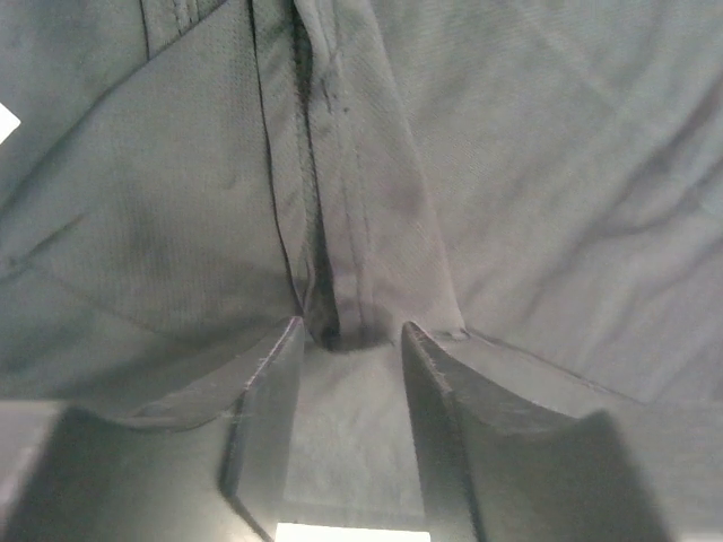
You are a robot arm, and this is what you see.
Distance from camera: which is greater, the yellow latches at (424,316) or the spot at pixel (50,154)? No yellow latches in view, so I can't say.
Locate a black cloth with one point. (328,226)
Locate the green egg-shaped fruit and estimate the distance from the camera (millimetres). The camera can't see the green egg-shaped fruit from here.
